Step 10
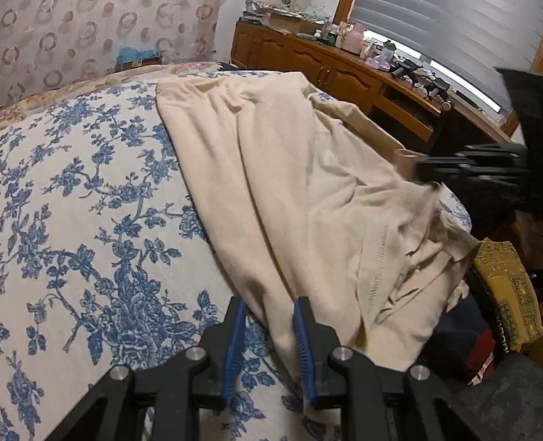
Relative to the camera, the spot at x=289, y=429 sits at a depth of 3.8 inches.
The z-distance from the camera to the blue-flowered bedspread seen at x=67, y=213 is 6.0 inches.
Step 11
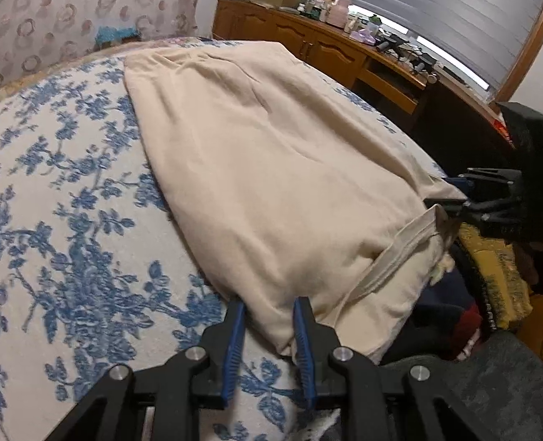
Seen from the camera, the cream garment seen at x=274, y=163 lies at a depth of 7.0 inches.
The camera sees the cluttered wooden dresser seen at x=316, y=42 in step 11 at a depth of 49.2 inches.
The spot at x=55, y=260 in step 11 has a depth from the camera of 4.4 inches.
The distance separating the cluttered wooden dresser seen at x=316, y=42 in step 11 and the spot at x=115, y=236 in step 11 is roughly 62.9 inches.
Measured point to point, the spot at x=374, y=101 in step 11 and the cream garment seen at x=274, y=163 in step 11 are 56.4 inches apart.
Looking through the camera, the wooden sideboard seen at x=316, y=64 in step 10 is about 55.8 inches away.
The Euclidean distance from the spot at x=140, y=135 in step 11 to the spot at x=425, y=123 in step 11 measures 34.2 inches.
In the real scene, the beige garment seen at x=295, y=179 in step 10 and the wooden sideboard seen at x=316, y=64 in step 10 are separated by 62.8 inches, point to point.
